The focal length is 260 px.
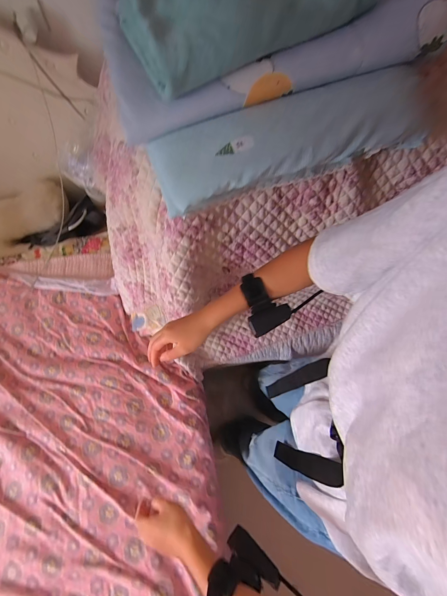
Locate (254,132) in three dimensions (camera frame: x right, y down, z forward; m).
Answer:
(0.040, -0.243, 0.363)

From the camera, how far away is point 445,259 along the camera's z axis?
0.21m

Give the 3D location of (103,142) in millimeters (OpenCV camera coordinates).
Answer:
(-384, -493, 731)

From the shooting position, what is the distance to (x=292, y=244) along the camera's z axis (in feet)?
2.02

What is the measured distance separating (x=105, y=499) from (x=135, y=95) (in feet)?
3.05

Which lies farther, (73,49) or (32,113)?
(32,113)

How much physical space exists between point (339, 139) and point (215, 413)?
1.85 metres

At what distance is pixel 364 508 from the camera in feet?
0.84

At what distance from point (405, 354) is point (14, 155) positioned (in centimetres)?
136.5

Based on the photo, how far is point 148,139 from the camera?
0.38 metres

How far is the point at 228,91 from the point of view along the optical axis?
1.140 ft

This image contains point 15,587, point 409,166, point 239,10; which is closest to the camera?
point 239,10

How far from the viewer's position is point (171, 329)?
432 mm

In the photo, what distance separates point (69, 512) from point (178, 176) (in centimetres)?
88.0

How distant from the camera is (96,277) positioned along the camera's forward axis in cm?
92.1

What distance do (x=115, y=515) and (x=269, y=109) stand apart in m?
0.98

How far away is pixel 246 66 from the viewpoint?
0.34 metres

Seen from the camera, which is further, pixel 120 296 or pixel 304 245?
pixel 120 296

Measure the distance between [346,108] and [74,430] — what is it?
3.211ft

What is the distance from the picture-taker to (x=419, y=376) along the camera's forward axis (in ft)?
0.70

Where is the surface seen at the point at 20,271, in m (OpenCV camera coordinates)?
(-0.767, -0.105, 0.880)

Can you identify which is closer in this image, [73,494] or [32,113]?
[73,494]

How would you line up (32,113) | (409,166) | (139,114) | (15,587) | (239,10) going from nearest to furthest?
1. (239,10)
2. (139,114)
3. (409,166)
4. (15,587)
5. (32,113)
